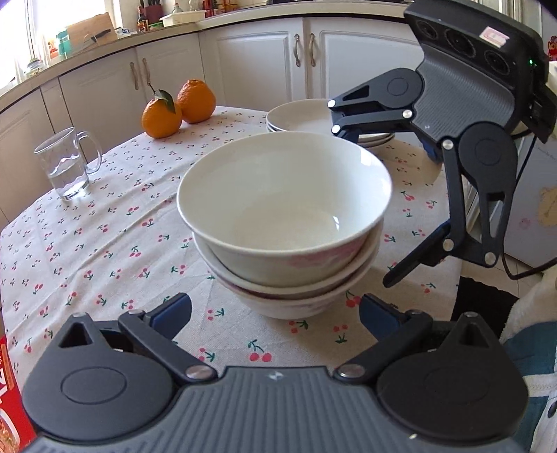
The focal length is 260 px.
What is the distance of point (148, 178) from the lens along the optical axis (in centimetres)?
32.1

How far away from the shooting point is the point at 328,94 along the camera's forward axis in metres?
0.922

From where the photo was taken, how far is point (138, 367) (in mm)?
53

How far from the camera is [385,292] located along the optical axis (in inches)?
6.91

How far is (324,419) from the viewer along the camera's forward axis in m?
0.041

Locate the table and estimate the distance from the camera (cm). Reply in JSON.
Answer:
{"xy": [104, 227], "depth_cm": 25.4}

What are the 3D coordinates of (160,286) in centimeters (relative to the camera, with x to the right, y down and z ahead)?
(-9.4, 4.2, 19.3)

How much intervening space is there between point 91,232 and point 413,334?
1.039 feet

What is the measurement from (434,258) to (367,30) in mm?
909

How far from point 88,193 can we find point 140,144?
0.523 feet

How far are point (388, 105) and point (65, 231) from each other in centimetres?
38.0

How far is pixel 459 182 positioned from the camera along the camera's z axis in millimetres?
122

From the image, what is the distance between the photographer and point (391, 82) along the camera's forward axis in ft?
0.535

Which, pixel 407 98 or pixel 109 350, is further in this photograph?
pixel 407 98

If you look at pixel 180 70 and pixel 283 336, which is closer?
pixel 283 336

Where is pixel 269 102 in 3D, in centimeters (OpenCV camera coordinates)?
(-3.1, -61.1, 110.1)

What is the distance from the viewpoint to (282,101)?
106.0 centimetres
